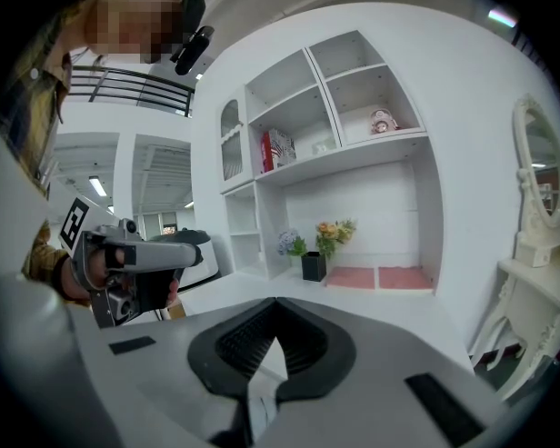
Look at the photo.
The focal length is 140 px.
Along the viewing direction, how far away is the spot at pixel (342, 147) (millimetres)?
Somewhere near 401mm.
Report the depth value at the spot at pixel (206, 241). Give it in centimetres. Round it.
About 106cm.
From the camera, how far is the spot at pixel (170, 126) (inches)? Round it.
About 53in.
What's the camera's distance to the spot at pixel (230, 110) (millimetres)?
Roughly 681mm.
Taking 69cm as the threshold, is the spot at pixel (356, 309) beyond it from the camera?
No
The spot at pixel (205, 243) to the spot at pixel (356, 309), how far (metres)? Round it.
~1.10m
